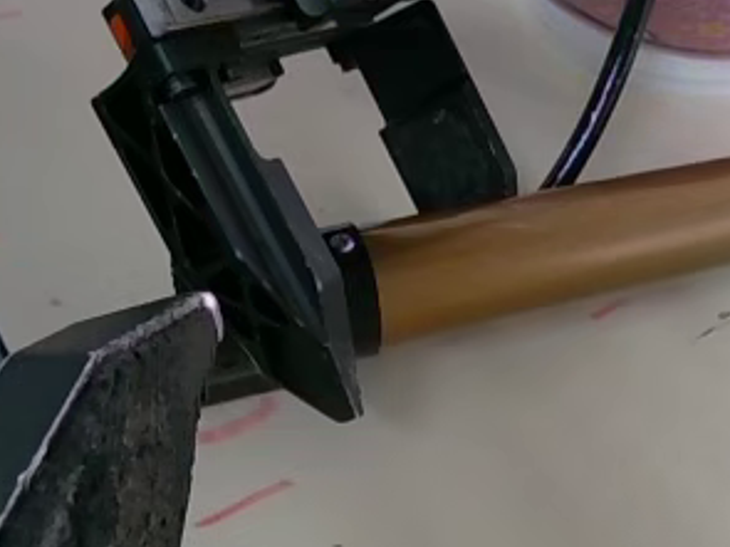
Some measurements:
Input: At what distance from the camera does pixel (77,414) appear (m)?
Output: Around 0.072 meters
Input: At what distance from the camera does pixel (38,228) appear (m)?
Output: Around 0.283 meters
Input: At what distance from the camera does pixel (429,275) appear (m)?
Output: Around 0.217 meters
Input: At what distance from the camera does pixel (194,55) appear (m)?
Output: Around 0.186 meters
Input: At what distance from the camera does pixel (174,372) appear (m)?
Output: Around 0.092 meters
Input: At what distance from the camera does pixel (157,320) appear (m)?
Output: Around 0.089 meters
